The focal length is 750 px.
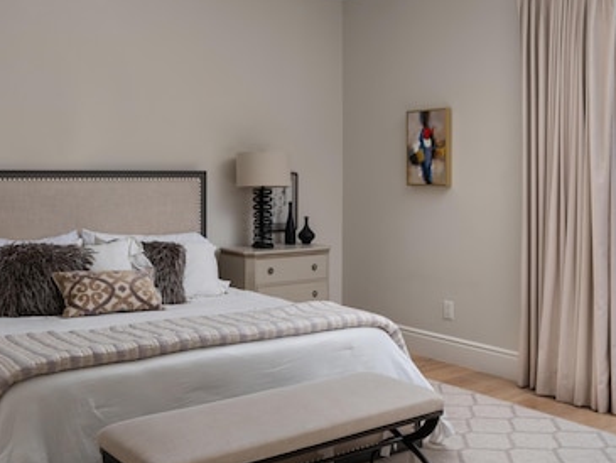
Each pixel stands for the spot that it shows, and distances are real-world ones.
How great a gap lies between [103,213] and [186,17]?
57.3 inches

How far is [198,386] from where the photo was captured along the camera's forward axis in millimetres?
2831

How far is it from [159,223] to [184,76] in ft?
3.31

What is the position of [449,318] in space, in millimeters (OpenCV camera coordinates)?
(946, 581, 5085)

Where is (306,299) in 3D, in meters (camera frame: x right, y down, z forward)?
(-0.01, 0.47, 5.14)

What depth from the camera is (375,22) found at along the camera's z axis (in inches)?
216

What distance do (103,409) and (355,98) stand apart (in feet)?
12.1

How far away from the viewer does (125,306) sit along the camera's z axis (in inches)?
147

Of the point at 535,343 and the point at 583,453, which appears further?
the point at 535,343

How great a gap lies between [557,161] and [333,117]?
202cm

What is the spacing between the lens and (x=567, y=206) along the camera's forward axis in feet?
13.9

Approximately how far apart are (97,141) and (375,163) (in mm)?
2057

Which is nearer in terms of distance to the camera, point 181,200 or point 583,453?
point 583,453

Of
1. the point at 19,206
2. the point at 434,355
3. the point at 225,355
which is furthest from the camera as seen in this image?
the point at 434,355

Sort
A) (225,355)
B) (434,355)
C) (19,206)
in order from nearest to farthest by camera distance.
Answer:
(225,355) < (19,206) < (434,355)

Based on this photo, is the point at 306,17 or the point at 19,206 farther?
the point at 306,17

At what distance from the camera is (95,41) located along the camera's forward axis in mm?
4575

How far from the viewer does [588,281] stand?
13.6 feet

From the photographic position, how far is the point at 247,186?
16.9ft

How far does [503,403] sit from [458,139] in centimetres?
172

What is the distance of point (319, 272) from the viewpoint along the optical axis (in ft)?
17.1

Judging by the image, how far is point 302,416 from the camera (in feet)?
8.22

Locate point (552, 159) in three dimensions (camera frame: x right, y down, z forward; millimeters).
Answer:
(1371, -405, 4277)
